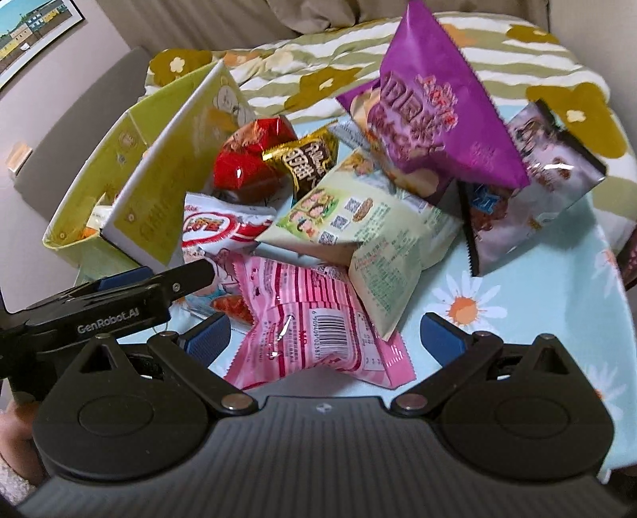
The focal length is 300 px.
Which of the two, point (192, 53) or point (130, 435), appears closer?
point (130, 435)

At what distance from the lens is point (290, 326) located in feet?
0.562

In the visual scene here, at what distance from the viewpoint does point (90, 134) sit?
1.001 m

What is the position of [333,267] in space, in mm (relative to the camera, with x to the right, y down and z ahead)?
(8, 13, 200)

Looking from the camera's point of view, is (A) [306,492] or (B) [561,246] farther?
(B) [561,246]

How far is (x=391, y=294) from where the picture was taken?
0.628 ft

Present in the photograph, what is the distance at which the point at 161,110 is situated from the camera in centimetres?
42.1

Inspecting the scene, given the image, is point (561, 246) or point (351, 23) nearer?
point (561, 246)

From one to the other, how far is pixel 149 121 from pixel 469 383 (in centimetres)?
58.0

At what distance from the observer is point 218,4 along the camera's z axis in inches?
42.44

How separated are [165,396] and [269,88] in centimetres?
104.2

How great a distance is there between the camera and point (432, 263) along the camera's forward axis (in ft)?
0.706

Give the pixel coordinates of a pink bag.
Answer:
[314, 318]

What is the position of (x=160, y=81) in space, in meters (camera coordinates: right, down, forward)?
(-0.729, -0.754, 1.035)

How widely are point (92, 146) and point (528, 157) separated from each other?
60.99 inches

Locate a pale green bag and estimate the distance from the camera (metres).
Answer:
[370, 222], 0.187 metres

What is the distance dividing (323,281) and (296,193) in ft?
0.306

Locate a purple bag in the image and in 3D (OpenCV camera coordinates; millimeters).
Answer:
[429, 116], at (66, -81, 160)

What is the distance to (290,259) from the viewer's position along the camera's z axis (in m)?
0.208

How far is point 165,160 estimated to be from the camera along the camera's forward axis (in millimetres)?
263

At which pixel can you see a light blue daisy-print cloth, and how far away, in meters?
[516, 303], 0.187 meters
